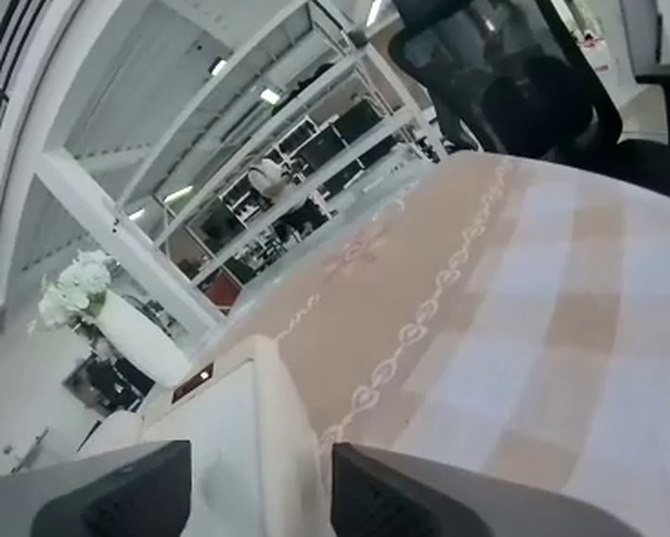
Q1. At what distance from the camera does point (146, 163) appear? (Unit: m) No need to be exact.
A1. 1.5 m.

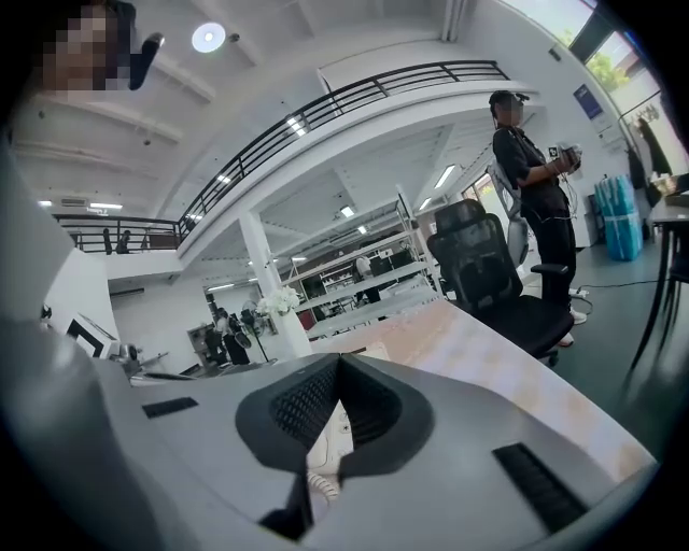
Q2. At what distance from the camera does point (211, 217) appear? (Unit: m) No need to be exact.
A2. 2.2 m.

